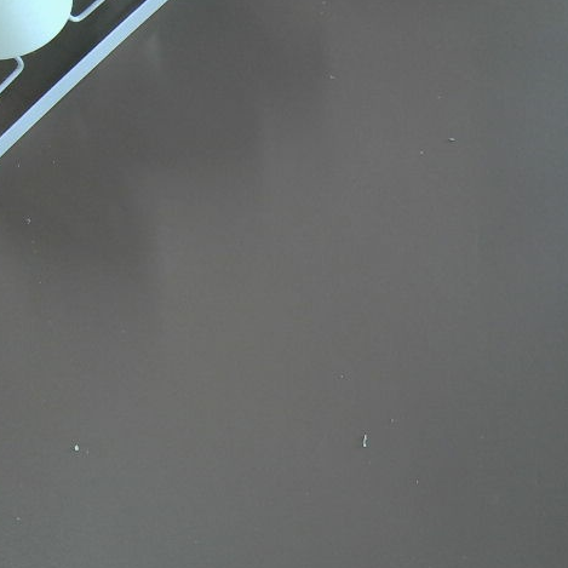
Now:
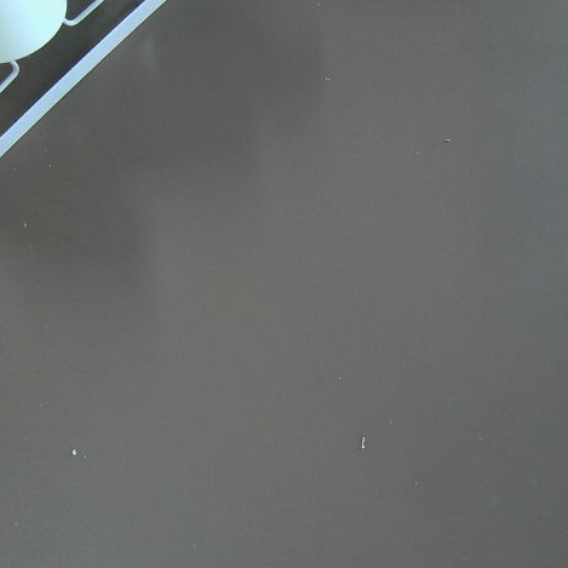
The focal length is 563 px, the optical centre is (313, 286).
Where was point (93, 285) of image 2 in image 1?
[96, 281]
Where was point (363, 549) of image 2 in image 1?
[364, 547]
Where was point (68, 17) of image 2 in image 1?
[73, 13]
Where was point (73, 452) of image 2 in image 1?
[75, 448]
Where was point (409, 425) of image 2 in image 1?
[411, 424]
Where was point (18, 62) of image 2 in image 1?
[23, 58]
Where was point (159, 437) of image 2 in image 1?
[160, 434]
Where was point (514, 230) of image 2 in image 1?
[517, 230]
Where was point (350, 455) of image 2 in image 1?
[351, 454]
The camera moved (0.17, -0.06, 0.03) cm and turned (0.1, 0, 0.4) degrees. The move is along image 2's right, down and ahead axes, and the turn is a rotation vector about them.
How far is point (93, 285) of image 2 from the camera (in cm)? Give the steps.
Match in image 1: (96, 281)
Lens distortion: small
Corrected for the turn = (96, 281) rotated by (-0.1, 0, -0.4) degrees = (96, 283)
Shift in x = 96 - 93 = 3 px, too small to triangulate
Depth by eye ≈ 37.4 cm
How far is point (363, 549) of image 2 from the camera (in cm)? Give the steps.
Match in image 1: (364, 547)
Lens distortion: small
Corrected for the turn = (364, 547) rotated by (-0.1, 0, -0.4) degrees = (366, 548)
Shift in x = 366 - 363 = 3 px, too small to triangulate
Depth by eye ≈ 36.3 cm
